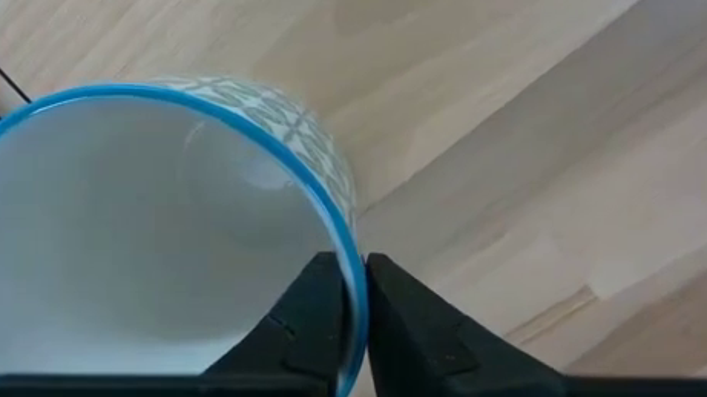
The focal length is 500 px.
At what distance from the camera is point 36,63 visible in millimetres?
187

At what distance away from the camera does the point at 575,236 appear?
0.778 feet

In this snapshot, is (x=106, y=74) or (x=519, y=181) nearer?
(x=106, y=74)

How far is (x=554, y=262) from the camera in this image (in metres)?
0.242

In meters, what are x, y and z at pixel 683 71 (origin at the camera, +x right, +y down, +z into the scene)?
(0.133, -0.052, 0.211)

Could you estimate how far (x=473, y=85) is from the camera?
17.6 cm

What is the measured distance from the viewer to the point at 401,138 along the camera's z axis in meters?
0.183

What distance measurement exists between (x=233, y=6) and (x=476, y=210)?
14.0cm

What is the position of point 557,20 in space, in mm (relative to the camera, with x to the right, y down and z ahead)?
(66, -58, 167)

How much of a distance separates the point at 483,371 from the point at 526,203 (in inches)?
7.27

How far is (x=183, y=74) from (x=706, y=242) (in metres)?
0.236

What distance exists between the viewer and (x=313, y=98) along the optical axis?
182mm

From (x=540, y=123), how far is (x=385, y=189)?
81 millimetres

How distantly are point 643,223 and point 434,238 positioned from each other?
92mm

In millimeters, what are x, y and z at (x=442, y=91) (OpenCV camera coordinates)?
(31, -38, 177)

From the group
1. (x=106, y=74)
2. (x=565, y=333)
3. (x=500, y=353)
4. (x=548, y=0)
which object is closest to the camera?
(x=500, y=353)

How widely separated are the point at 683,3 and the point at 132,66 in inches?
8.51

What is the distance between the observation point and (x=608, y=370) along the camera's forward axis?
0.257 m

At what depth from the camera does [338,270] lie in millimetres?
94

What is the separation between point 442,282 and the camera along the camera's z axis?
0.822 feet

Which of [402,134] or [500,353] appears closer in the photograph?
[500,353]

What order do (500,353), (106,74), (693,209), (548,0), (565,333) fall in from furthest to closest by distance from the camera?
(565,333) → (693,209) → (106,74) → (548,0) → (500,353)

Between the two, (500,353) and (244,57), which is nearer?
(500,353)
